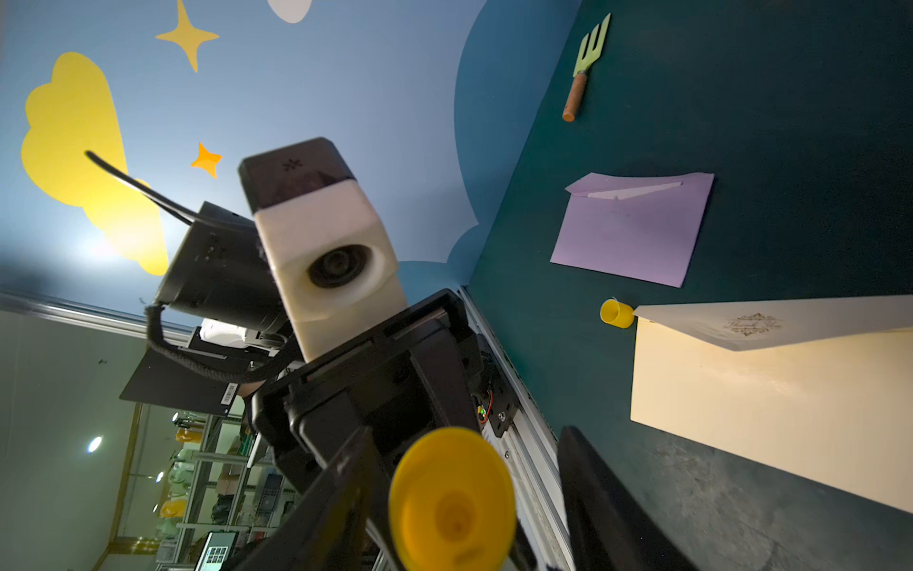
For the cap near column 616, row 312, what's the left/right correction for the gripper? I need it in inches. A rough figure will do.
Right by 7 inches.
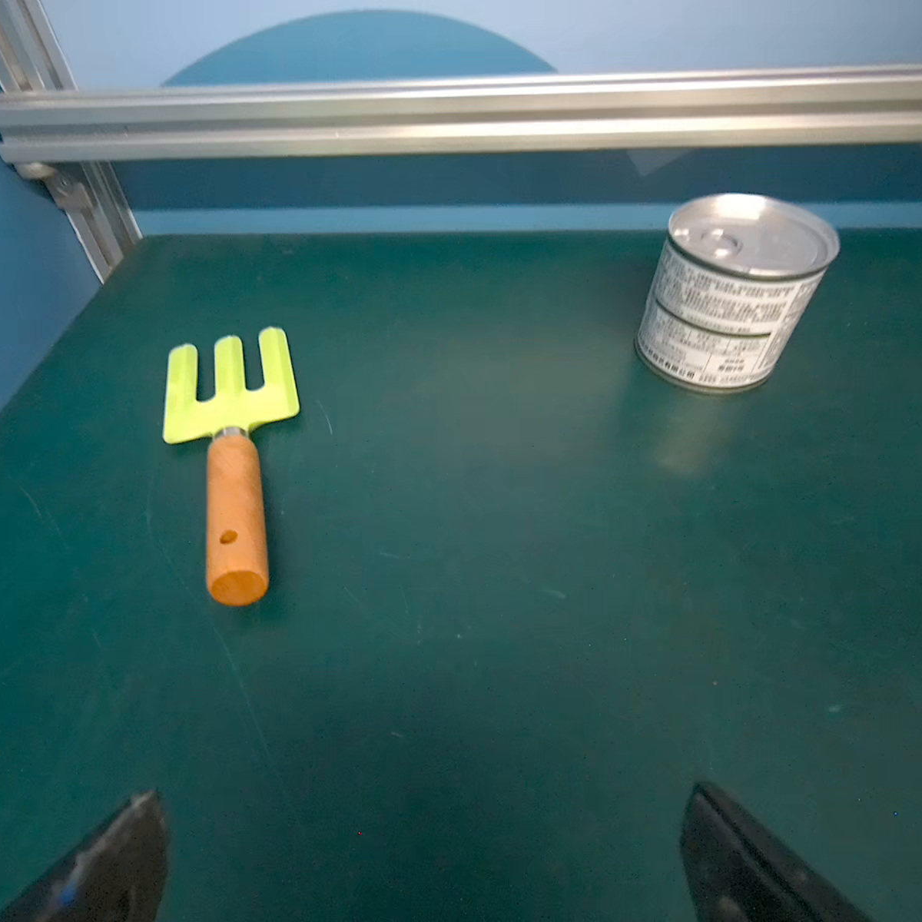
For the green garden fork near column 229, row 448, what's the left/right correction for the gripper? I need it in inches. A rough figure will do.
Left by 4 inches.
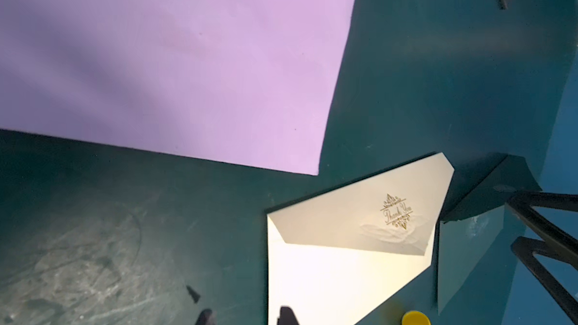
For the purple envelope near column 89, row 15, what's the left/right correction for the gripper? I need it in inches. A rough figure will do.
Left by 2 inches.
